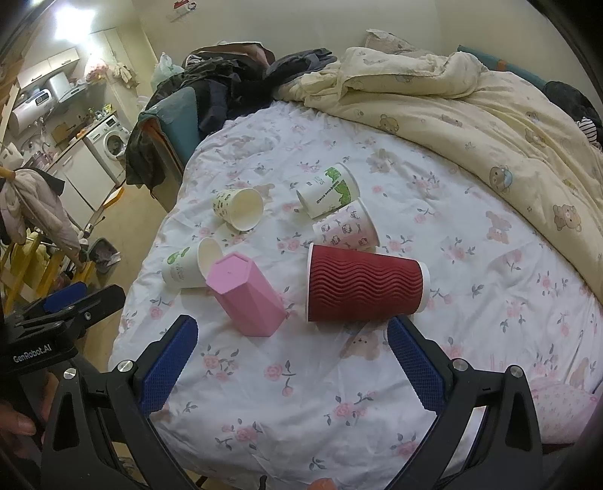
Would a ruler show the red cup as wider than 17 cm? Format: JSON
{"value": false}

